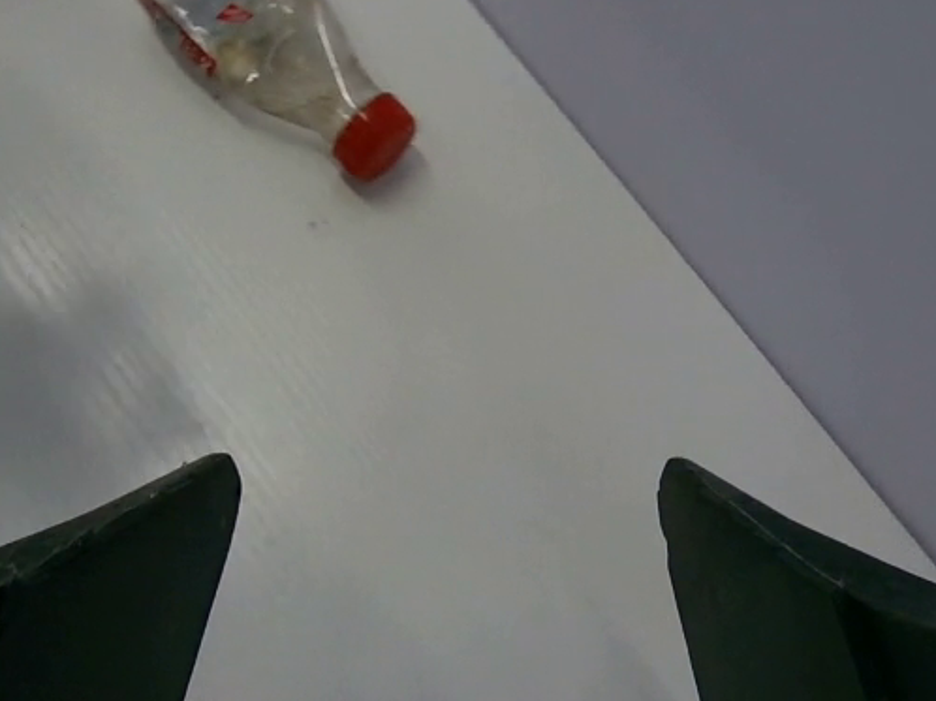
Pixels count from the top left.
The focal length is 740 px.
In the picture, if the red cap at pixel (378, 132) slid a little to the left, would the sideways gap between the red cap at pixel (378, 132) and the bottle at pixel (237, 10) widen? no
In an unmirrored copy of the camera image, which side of the red cap at pixel (378, 132) would the bottle at pixel (237, 10) appear on: left or right? left
Trimming the picture strip by strip from its top, does the bottle at pixel (237, 10) survive longer than the red cap at pixel (378, 132)? no
